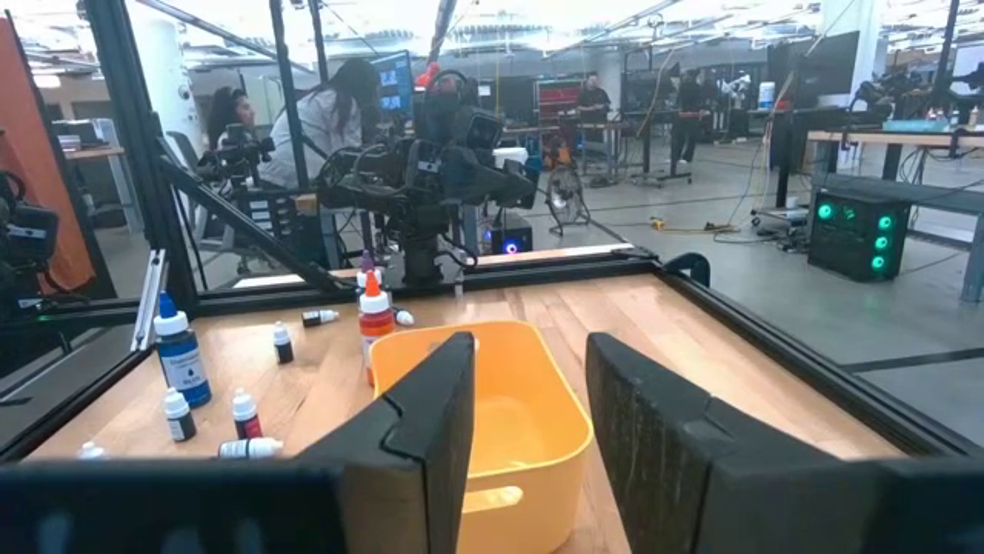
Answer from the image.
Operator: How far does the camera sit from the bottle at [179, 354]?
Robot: 46.9cm
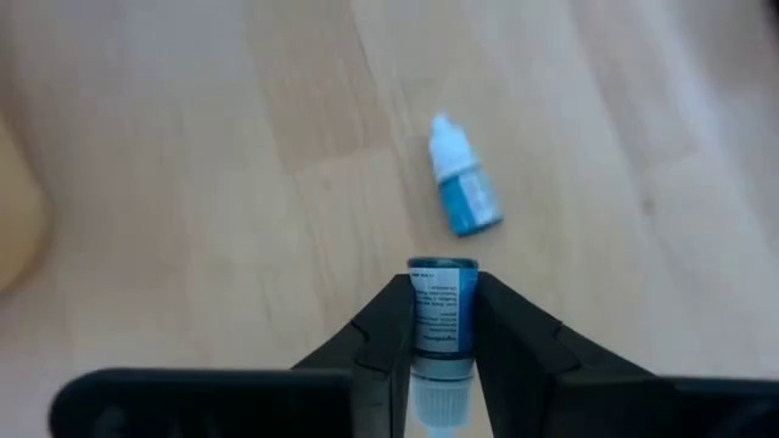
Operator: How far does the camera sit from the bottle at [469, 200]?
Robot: 14.5cm
